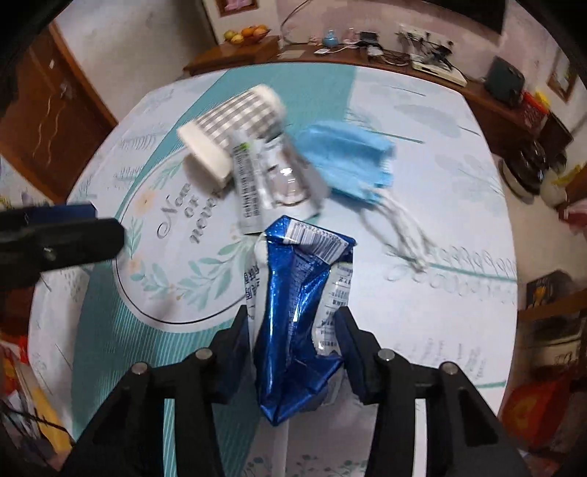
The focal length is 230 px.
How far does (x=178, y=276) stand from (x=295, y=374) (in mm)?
124

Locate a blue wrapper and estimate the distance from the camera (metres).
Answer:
(293, 312), 0.091 metres

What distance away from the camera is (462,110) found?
19.7cm

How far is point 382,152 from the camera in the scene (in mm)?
139

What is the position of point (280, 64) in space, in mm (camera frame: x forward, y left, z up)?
(278, 24, 318)

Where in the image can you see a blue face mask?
(349,157)

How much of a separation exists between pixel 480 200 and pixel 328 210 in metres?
0.146

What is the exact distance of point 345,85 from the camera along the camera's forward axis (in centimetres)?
22.8

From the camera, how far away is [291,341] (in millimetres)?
85

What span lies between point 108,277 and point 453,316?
30.3cm

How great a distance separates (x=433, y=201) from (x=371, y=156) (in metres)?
0.065

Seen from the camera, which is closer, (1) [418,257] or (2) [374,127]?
(1) [418,257]

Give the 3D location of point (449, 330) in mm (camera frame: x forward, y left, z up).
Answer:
(118, -104, -52)

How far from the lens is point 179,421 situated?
1.64 inches

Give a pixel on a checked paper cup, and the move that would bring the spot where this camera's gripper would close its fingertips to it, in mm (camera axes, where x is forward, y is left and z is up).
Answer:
(234, 121), offset (24, 49, 142)

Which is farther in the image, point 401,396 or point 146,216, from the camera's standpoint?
point 146,216

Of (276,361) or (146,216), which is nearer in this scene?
(276,361)

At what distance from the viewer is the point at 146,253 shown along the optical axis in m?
0.171

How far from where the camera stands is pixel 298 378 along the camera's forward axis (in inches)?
3.00

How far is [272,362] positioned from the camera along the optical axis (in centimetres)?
7.5
